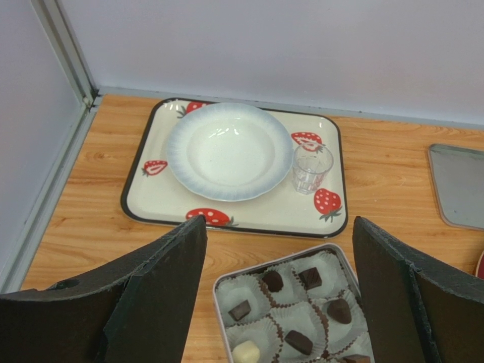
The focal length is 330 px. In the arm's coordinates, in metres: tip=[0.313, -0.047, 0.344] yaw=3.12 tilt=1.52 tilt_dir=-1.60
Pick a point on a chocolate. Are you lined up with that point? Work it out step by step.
Chocolate: at (310, 278)
Spot straight below the gripper: (245, 349)
Offset right in the picture ≈ 0.083 m
Offset up in the picture ≈ 0.093 m
Picture right, in the arm's axes = (cos(yaw), sin(yaw)) = (cos(3.12), sin(3.12)) = (-1.000, 0.022)
Picture up, in the arm's axes = (-sin(yaw), cos(yaw)) = (-0.022, -1.000)
Move = offset right × picture right + offset up × picture up = 0.083 × (-1.000, 0.022) + 0.093 × (-0.022, -1.000) = (-0.085, -0.091) m
Goal = tip + move = (0.313, -0.047) + (-0.085, -0.091) = (0.228, -0.138) m
Distance to move = √((-0.085)² + (-0.091)²) = 0.125 m
Lined up (within 0.02 m)? 0.125 ≥ 0.02, so no
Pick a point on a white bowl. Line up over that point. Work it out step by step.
White bowl: at (230, 153)
Spot straight below the gripper: (245, 349)
Offset right in the picture ≈ -0.049 m
Offset up in the picture ≈ 0.310 m
Picture right, in the arm's axes = (cos(yaw), sin(yaw)) = (cos(3.12), sin(3.12)) = (-1.000, 0.022)
Picture up, in the arm's axes = (-sin(yaw), cos(yaw)) = (-0.022, -1.000)
Move = offset right × picture right + offset up × picture up = -0.049 × (-1.000, 0.022) + 0.310 × (-0.022, -1.000) = (0.042, -0.311) m
Goal = tip + move = (0.313, -0.047) + (0.042, -0.311) = (0.355, -0.358) m
Distance to move = √(0.042² + (-0.311)²) = 0.314 m
Already lined up (within 0.02 m)? 0.314 ≥ 0.02, so no
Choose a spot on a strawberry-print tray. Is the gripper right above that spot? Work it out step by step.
Strawberry-print tray: at (288, 213)
Spot straight below the gripper: (245, 349)
Offset right in the picture ≈ 0.057 m
Offset up in the picture ≈ 0.208 m
Picture right, in the arm's axes = (cos(yaw), sin(yaw)) = (cos(3.12), sin(3.12)) = (-1.000, 0.022)
Picture up, in the arm's axes = (-sin(yaw), cos(yaw)) = (-0.022, -1.000)
Move = offset right × picture right + offset up × picture up = 0.057 × (-1.000, 0.022) + 0.208 × (-0.022, -1.000) = (-0.062, -0.207) m
Goal = tip + move = (0.313, -0.047) + (-0.062, -0.207) = (0.251, -0.254) m
Distance to move = √((-0.062)² + (-0.207)²) = 0.216 m
Lined up (within 0.02 m)? 0.216 ≥ 0.02, so no
